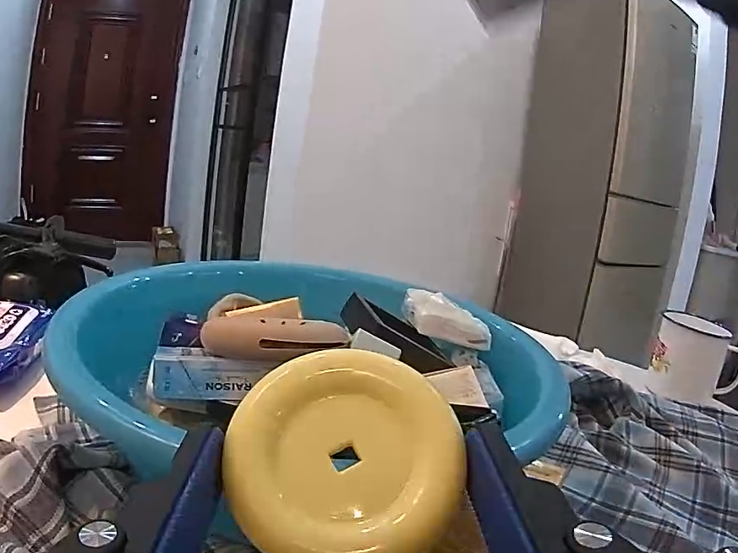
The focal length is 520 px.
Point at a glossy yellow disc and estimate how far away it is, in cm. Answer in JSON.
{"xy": [347, 518], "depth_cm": 10.5}
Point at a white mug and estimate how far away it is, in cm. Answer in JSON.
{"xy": [691, 351], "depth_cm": 51.2}
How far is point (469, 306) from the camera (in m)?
0.450
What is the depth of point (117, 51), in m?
3.391
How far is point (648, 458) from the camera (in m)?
0.380
